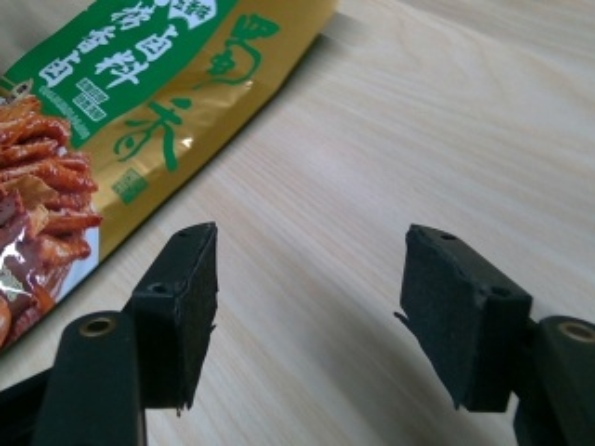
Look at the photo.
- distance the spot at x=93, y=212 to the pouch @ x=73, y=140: 1.8 inches
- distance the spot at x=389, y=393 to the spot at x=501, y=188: 3.1 inches
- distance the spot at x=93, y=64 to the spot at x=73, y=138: 2.1 inches
